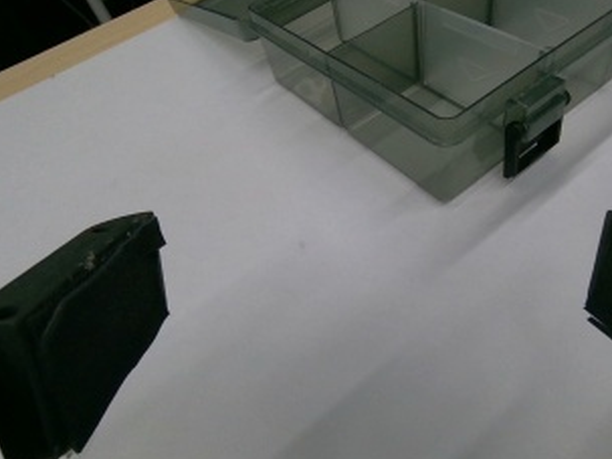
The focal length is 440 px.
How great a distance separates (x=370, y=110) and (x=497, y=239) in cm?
6.8

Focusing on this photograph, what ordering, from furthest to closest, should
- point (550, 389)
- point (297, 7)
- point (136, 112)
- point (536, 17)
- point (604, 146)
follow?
point (136, 112), point (297, 7), point (536, 17), point (604, 146), point (550, 389)

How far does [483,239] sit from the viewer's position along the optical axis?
151 millimetres

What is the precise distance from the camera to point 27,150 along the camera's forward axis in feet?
0.826

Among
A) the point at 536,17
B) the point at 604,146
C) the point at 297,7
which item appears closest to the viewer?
the point at 604,146

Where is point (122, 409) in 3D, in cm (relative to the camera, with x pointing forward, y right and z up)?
(14.6, -5.8, -5.8)

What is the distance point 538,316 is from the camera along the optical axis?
13.0 centimetres

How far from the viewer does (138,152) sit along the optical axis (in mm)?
228

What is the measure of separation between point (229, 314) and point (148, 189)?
84 millimetres

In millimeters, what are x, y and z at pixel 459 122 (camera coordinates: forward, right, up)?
(130, 47, 33)

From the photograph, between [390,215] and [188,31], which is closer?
[390,215]

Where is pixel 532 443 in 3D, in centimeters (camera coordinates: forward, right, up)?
(11.0, 6.0, -5.7)

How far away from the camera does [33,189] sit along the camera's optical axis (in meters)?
0.229

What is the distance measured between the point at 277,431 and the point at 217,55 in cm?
22.1

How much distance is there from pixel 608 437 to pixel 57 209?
231 millimetres

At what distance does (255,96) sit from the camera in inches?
9.29

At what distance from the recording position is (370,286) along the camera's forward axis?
0.151 meters

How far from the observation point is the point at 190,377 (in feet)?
0.481

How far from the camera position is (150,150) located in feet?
0.744

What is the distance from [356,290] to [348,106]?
78mm

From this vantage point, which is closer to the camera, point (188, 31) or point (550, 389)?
point (550, 389)

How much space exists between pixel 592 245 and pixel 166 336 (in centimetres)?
15.0

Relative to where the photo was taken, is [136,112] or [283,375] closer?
[283,375]
